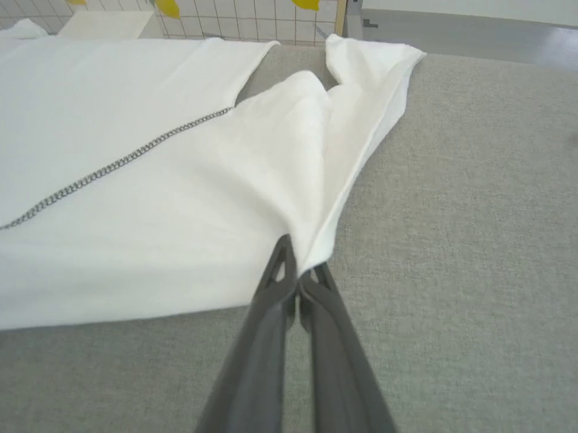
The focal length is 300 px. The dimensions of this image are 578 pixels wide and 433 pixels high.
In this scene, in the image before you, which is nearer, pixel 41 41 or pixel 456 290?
pixel 456 290

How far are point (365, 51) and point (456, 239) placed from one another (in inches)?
6.67

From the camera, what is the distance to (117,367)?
14.6cm

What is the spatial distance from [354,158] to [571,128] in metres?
0.216

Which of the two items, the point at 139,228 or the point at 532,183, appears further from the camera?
the point at 532,183

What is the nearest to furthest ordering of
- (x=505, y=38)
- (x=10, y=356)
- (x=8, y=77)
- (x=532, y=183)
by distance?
(x=10, y=356) → (x=532, y=183) → (x=8, y=77) → (x=505, y=38)

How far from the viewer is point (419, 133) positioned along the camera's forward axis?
0.225 meters

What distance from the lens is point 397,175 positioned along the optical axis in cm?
20.4

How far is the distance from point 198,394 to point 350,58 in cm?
26.4

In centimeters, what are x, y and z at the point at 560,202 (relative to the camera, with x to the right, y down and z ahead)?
(18.8, -0.9, 20.1)

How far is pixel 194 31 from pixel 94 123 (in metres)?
0.693

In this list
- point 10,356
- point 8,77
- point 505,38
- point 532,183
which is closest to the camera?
point 10,356

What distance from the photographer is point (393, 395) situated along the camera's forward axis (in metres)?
0.147

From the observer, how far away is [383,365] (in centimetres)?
15.2

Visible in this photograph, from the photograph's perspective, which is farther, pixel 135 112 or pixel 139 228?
pixel 135 112

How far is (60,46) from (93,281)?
276 millimetres

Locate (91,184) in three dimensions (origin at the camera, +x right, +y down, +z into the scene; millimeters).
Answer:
(-128, -20, 187)

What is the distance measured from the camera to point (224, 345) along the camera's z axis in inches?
5.87

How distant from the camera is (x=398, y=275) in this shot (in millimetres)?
172

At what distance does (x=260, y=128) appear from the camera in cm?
18.2

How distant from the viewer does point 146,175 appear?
0.189 metres

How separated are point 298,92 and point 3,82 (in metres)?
0.273

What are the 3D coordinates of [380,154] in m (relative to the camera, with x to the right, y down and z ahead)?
(0.066, -0.045, 0.214)
